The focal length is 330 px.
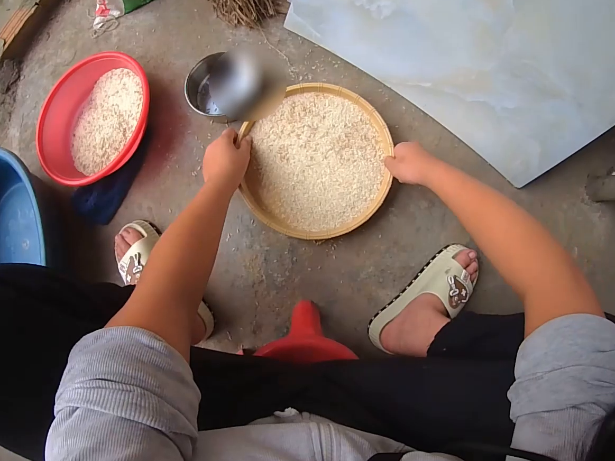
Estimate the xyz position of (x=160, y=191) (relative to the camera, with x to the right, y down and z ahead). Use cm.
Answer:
(-27.8, -7.5, 57.0)

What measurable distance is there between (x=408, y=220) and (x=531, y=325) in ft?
1.261

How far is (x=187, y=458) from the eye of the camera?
17.4cm

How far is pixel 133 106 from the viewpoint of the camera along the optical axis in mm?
509

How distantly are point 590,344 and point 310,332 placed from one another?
1.380 feet

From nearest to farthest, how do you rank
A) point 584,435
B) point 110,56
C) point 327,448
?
point 584,435 < point 327,448 < point 110,56

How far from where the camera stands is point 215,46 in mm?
557

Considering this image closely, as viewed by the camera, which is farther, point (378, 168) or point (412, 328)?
point (378, 168)

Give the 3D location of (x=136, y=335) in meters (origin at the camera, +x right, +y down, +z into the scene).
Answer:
(-0.128, 0.077, 0.211)

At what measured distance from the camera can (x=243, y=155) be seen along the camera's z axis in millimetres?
492

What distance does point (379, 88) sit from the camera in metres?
0.578

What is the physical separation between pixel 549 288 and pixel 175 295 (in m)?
0.334

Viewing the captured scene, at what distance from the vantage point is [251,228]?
58.5cm

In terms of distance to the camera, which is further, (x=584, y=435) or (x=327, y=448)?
(x=327, y=448)

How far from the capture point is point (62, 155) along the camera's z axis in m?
0.507

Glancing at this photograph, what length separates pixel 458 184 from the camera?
14.19 inches

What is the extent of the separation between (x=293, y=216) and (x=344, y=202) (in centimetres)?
8.8

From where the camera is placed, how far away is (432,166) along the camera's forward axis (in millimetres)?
406

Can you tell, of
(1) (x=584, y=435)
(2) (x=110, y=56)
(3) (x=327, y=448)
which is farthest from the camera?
(2) (x=110, y=56)

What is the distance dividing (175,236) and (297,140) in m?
0.304

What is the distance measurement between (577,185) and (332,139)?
2.049ft

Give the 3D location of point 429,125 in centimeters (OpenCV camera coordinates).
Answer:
(23.5, -20.7, 57.9)
